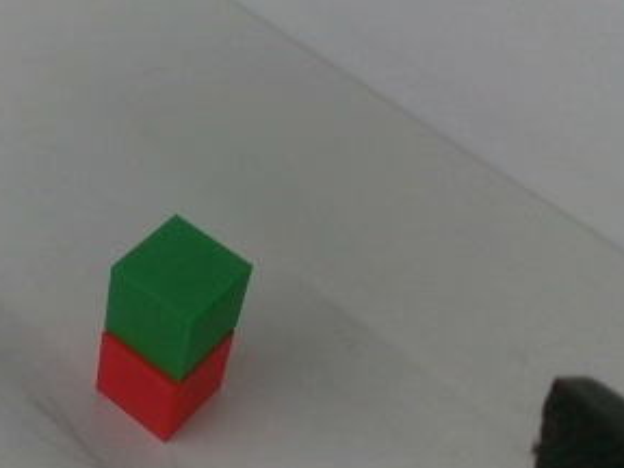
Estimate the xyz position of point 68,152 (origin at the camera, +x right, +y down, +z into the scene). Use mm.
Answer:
(-164, -55, 647)

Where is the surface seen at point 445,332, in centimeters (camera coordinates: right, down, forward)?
(8.3, 6.2, 64.0)

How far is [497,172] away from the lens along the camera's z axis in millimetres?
749

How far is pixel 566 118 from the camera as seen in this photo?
0.691m

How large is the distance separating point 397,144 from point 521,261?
0.410ft

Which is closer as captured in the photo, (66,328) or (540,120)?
(66,328)

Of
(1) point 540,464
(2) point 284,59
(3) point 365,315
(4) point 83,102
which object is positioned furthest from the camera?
(2) point 284,59

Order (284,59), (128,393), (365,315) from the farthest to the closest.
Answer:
(284,59)
(365,315)
(128,393)

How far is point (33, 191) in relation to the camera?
62.0cm

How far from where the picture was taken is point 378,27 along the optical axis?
74.4 cm

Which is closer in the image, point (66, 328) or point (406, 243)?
point (66, 328)

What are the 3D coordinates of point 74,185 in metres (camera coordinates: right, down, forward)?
(-0.155, -0.032, 0.631)

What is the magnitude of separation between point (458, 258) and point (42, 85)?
1.040 ft

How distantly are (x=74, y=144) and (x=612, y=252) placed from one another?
0.382 m

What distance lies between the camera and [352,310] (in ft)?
2.071

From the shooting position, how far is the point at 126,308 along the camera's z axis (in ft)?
1.577

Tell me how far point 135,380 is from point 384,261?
213mm

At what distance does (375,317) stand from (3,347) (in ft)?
0.761

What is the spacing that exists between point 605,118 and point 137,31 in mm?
350

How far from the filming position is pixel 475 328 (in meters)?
0.649

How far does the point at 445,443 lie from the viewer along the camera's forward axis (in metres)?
0.585

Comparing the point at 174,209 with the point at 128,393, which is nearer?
the point at 128,393

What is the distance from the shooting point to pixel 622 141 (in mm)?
674
